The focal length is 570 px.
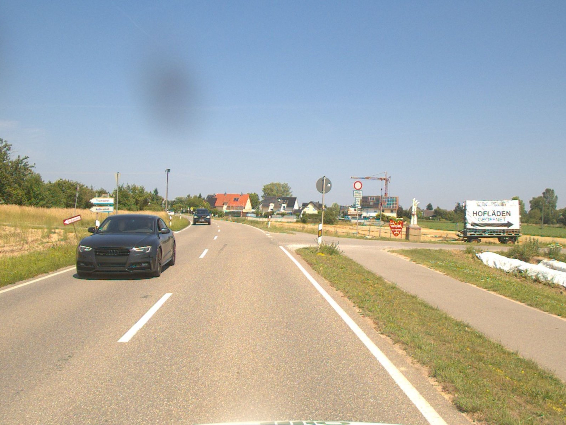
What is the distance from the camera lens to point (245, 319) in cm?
797

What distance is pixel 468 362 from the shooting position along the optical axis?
19.5 feet

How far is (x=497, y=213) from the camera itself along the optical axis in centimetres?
3939

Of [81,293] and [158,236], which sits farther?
[158,236]

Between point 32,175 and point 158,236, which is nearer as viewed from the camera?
point 158,236

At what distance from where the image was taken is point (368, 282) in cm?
1330

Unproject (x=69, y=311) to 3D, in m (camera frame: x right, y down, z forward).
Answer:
(-3.19, 1.41, 8.48)

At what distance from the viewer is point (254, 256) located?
1918 centimetres

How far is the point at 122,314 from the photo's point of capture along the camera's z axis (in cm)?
837

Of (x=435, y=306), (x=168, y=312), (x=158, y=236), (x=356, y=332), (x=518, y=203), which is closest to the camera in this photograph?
(x=356, y=332)

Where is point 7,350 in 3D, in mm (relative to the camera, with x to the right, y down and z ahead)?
(-2958, 1414, 6109)

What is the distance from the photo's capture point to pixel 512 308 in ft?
37.4

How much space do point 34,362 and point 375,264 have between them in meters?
14.7

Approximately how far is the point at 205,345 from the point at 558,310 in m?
8.07

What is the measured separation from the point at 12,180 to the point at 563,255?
5520 centimetres

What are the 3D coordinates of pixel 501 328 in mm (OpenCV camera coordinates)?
(3449, 1744, 9077)

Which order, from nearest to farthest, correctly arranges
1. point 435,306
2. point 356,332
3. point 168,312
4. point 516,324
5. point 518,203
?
point 356,332, point 168,312, point 516,324, point 435,306, point 518,203

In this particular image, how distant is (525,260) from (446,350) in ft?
66.7

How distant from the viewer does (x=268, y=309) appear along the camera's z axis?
896 cm

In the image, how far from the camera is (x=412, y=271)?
1780cm

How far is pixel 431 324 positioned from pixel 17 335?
5.59 meters

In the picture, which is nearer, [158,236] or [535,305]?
[535,305]

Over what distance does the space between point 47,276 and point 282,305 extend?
6.33 metres
